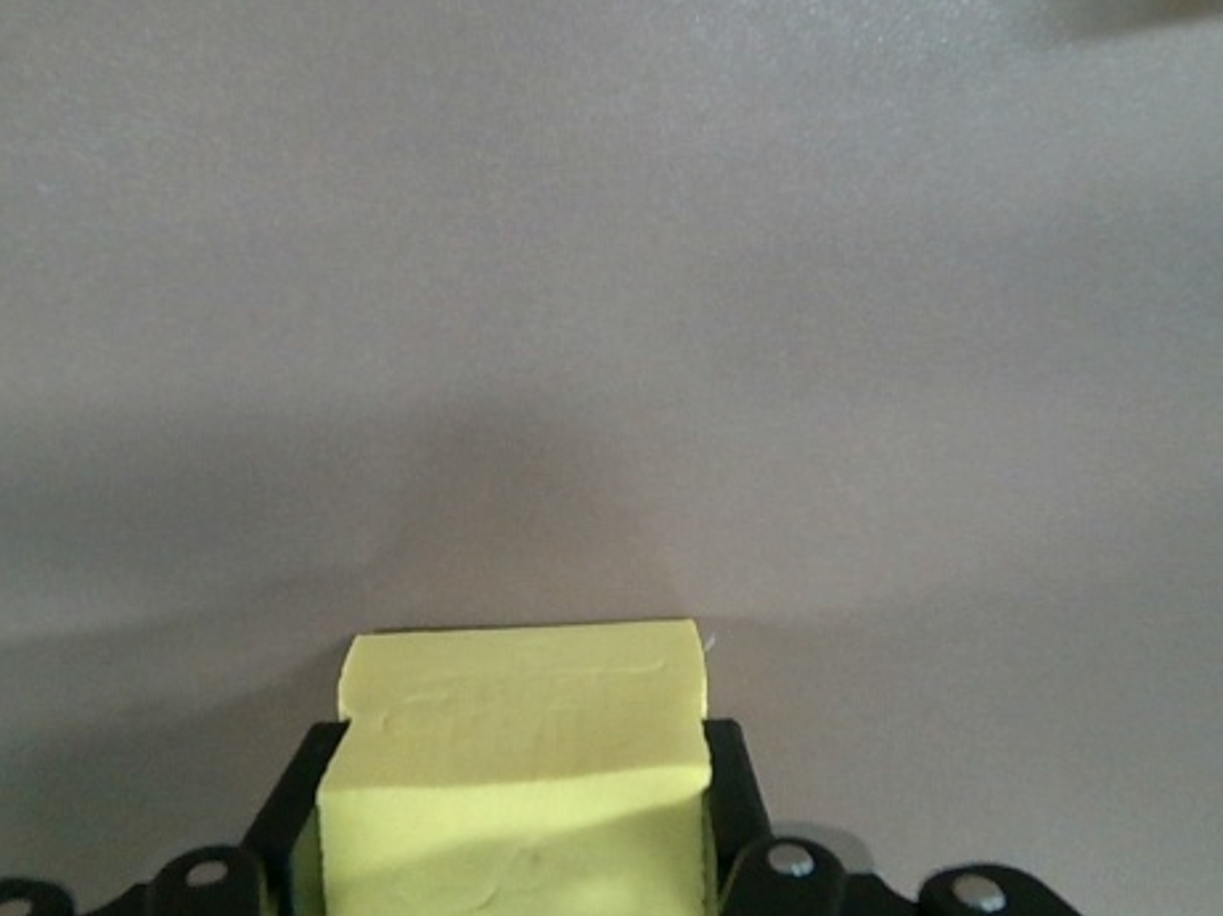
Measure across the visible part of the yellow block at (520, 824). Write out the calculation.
Physical size ≈ 4.8 cm
Opposite edges: (321, 824), (702, 824)
Size in pixels = 702 - 321 = 381 px
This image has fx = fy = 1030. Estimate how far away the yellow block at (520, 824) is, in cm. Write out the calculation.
Distance = focal length · physical size / size in pixels = 1030 · 4.8 / 381 = 13.0 cm
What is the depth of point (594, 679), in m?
0.158
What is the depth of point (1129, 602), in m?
0.191
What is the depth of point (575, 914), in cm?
12.7
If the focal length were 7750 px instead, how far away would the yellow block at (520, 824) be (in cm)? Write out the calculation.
Distance = focal length · physical size / size in pixels = 7750 · 4.8 / 381 = 97.6 cm
